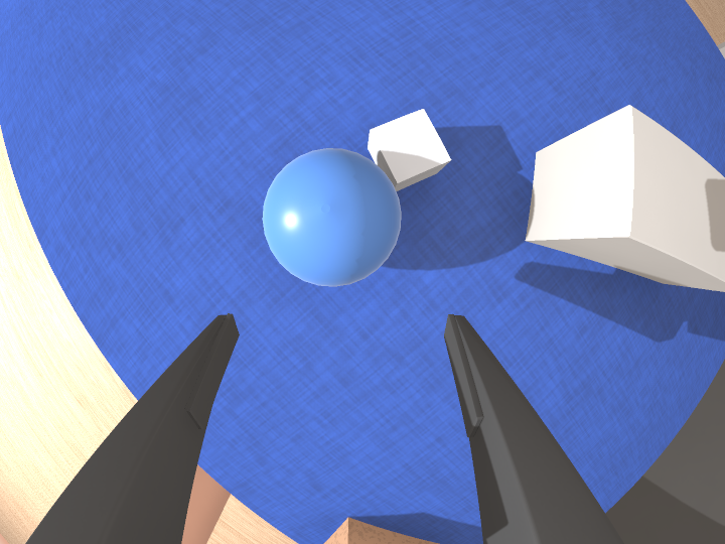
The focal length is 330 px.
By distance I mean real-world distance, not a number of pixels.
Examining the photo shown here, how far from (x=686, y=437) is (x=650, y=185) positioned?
0.453 meters

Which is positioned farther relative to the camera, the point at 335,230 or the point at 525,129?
the point at 525,129

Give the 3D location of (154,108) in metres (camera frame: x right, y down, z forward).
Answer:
(-0.149, -0.117, 0.181)

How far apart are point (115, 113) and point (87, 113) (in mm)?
37

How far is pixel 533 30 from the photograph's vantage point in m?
0.183

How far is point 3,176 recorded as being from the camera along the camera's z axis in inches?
31.45

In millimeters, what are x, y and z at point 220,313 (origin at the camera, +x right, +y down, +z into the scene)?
(-90, 26, 192)

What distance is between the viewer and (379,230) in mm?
133

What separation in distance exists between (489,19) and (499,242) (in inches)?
6.76

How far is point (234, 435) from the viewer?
19.8cm

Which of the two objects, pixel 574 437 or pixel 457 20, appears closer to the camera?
pixel 457 20

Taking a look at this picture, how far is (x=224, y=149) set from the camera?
0.608 ft

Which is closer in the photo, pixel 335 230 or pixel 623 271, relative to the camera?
pixel 335 230

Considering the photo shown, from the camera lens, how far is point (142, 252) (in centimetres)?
18.8

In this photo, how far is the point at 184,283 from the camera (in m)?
0.190

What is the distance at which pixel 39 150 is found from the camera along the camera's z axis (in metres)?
0.179

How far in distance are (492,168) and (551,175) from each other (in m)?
0.038
